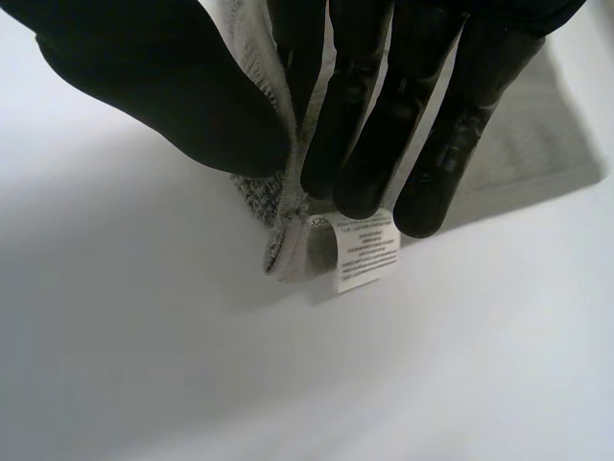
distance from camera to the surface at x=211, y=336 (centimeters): 31.8
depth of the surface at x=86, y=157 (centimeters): 31.0
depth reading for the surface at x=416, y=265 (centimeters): 38.4
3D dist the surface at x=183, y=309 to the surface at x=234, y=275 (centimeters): 5.1
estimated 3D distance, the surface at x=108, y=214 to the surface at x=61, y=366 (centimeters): 12.0
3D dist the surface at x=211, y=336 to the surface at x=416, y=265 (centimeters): 21.0
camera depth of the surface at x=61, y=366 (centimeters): 28.3
